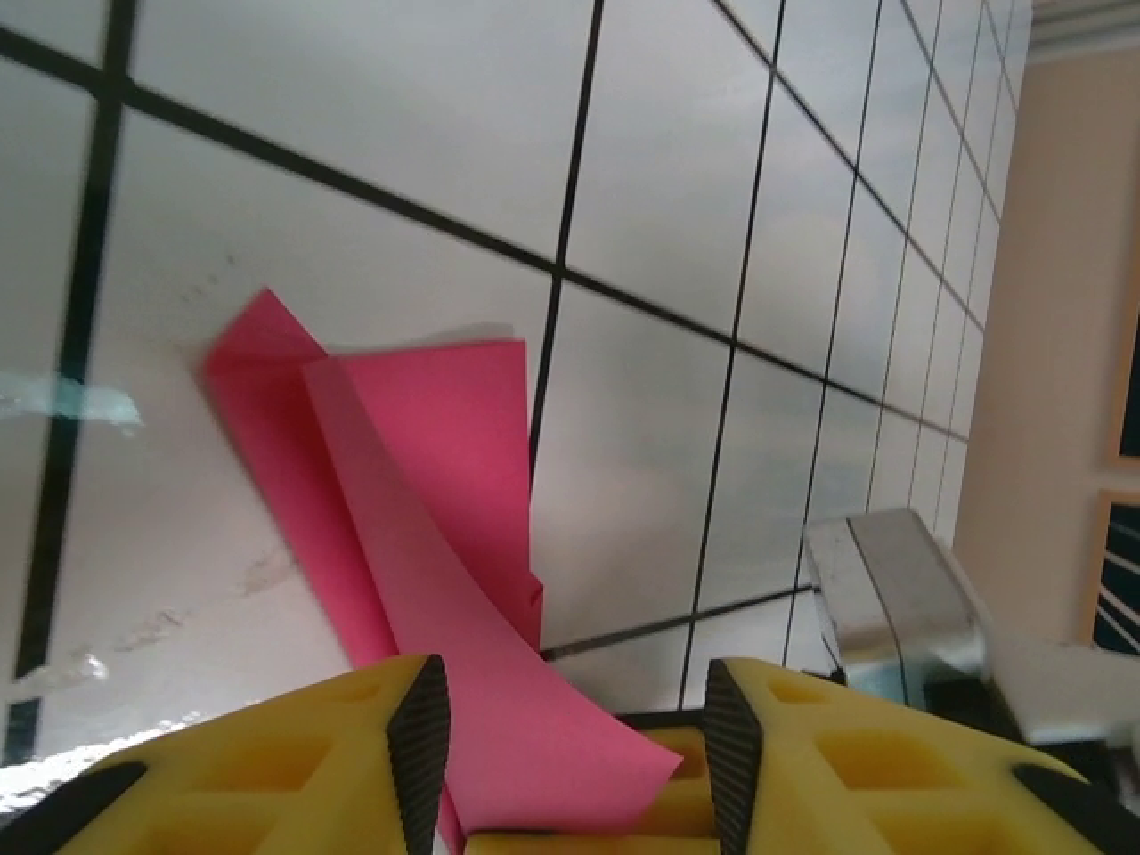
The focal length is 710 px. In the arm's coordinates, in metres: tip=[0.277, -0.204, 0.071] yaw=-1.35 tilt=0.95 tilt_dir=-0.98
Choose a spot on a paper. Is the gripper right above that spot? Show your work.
Paper: pixel (537, 761)
Spot straight below the gripper: (313, 582)
Offset right in the image ≈ 0.032 m
Offset up in the image ≈ -0.043 m
Image right, in the arm's axes = (cos(yaw), sin(yaw)) = (cos(-1.35), sin(-1.35)) = (0.219, -0.976)
Image up, in the arm's axes = (-sin(yaw), cos(yaw)) = (0.976, 0.219)
Move = offset right × image right + offset up × image up = 0.032 × (0.219, -0.976) + (-0.043) × (0.976, 0.219) = (-0.035, -0.041) m
Goal = tip + move = (0.277, -0.204) + (-0.035, -0.041) = (0.242, -0.245) m
Distance to move = √((-0.035)² + (-0.041)²) = 0.054 m
Lined up (within 0.02 m)? 0.054 ≥ 0.02, so no
